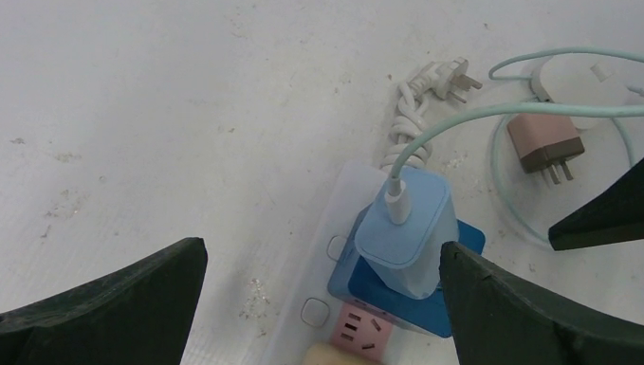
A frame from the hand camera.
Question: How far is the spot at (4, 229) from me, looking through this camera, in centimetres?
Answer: ~26.5 cm

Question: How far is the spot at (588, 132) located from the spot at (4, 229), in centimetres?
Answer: ~44.2 cm

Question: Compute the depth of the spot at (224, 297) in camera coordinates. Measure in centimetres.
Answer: ~27.0 cm

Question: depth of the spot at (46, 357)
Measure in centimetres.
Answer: ~6.9 cm

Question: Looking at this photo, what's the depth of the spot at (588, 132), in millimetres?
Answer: ~341 mm

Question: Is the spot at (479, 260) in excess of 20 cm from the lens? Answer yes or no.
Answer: No

